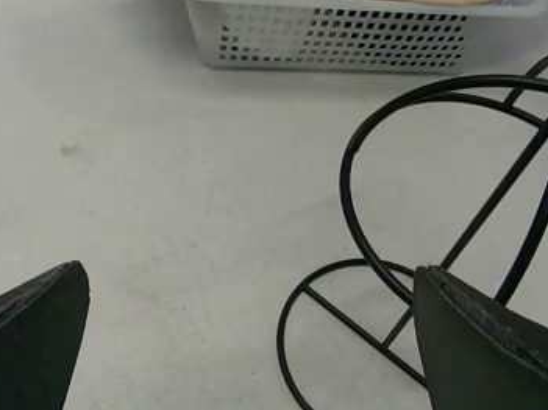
Between the surface at [375, 335] and the surface at [431, 222], which is nearer the lens? Tell me briefly. Looks like the surface at [375, 335].
What depth does the camera see the surface at [506, 147] at? Tell me briefly. Depth: 577 mm.
From the surface at [383, 139], how far is the surface at [208, 312]? Tell me briefly. It's about 239 mm.
Along the camera's optical axis, how much farther is the surface at [110, 117] than the surface at [208, 312]? Tell me briefly. 104 mm.
How far back from the lens is the surface at [361, 190]? Tell me briefly. 517 mm, roughly.
I'm wondering how far the surface at [431, 222] is from the surface at [361, 190]. Tell me briefly. My estimate is 63 mm.
Say the depth of the surface at [383, 139]. Tell me briefly. I'd say 561 mm.
